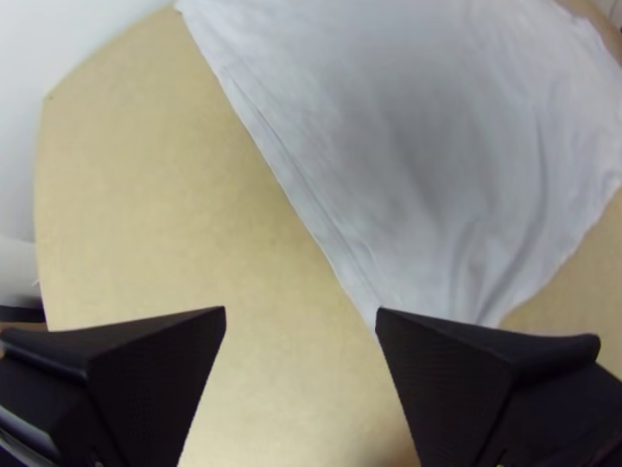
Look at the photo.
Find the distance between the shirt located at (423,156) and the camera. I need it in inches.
around 8.8 in

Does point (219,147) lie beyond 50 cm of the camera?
no

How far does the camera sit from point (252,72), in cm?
around 26.2 cm

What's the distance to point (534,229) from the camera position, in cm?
around 19.9 cm

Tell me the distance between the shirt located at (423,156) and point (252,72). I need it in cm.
around 18.2 cm

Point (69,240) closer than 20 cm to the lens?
no

